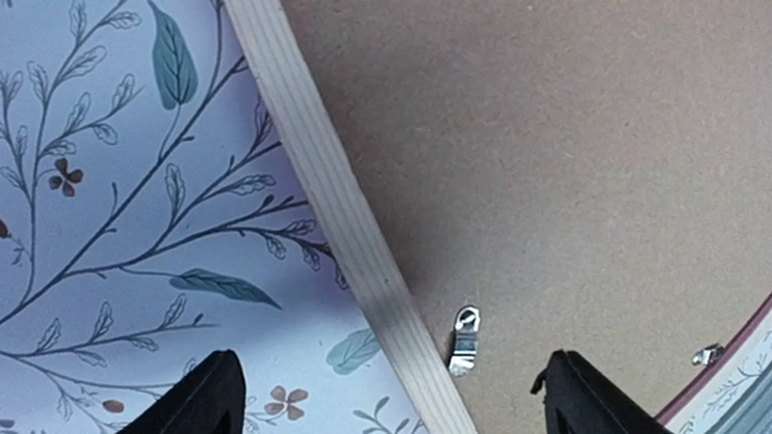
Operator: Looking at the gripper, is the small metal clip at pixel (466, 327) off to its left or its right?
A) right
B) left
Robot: A)
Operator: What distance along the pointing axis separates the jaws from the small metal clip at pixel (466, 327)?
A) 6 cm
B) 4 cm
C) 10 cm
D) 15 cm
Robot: B)
